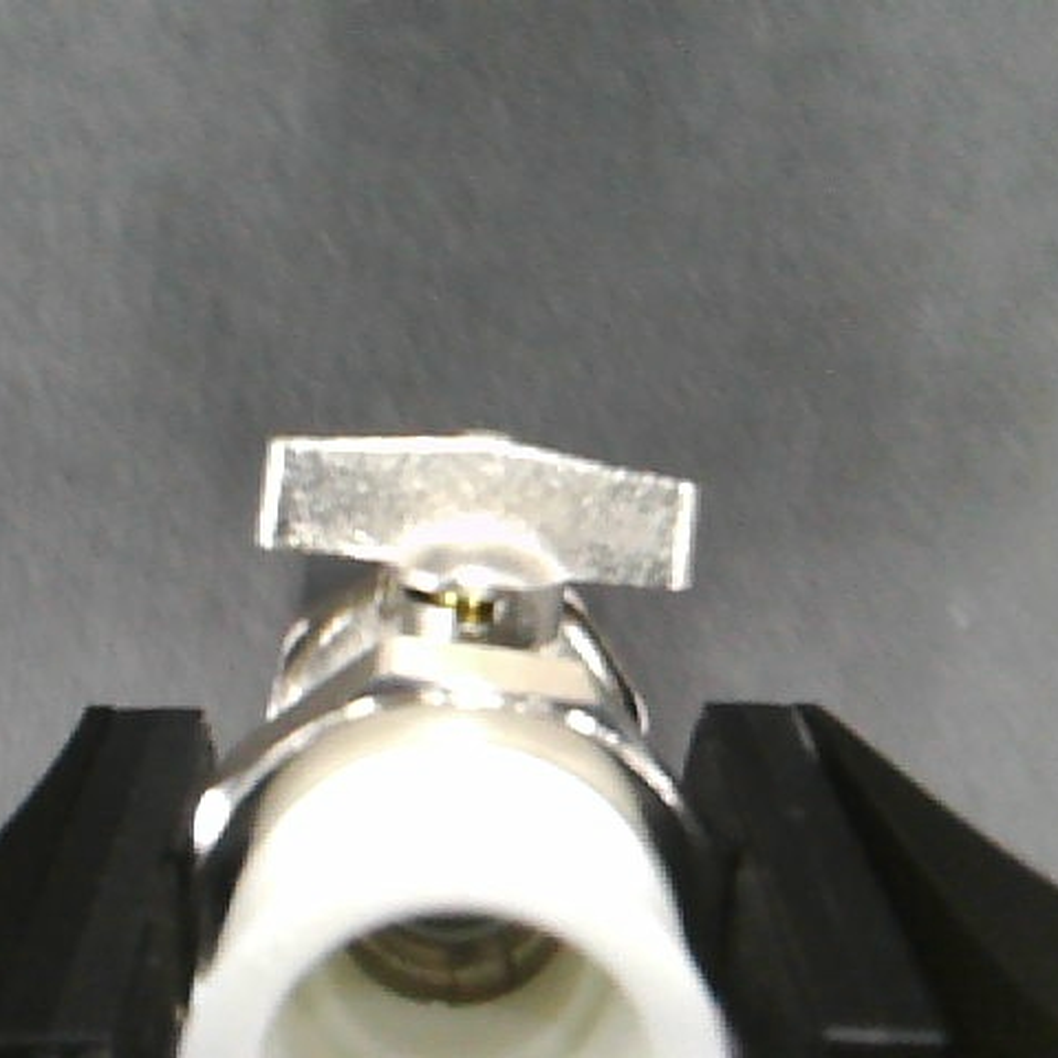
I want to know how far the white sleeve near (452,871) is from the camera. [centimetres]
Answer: 8.7
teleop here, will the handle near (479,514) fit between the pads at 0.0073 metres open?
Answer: Nope
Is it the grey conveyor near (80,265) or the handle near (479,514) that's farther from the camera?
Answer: grey conveyor
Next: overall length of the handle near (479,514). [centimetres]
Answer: 5.0
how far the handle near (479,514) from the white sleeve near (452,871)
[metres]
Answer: 0.047
